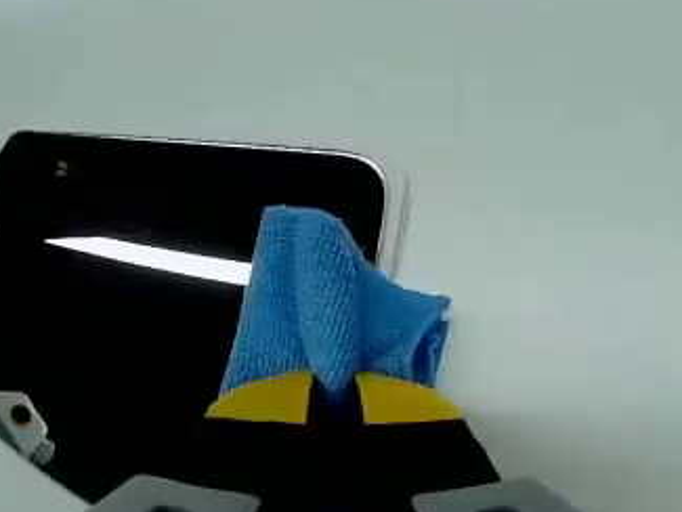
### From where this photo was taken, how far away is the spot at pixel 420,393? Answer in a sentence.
Seen from the camera, the spot at pixel 420,393 lies at a depth of 10.0 centimeters.

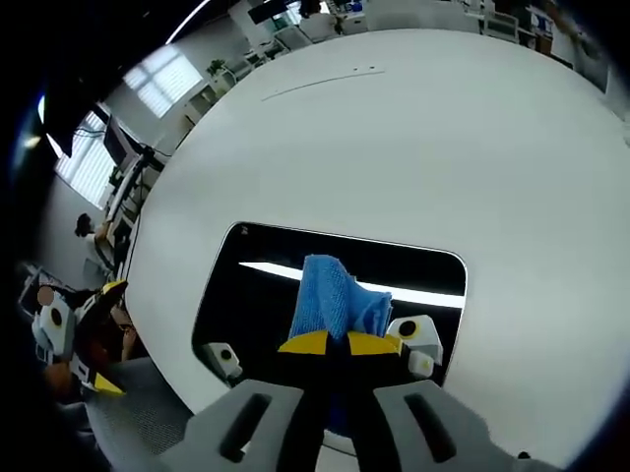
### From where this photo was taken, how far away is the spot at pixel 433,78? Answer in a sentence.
Seen from the camera, the spot at pixel 433,78 lies at a depth of 23.5 centimeters.

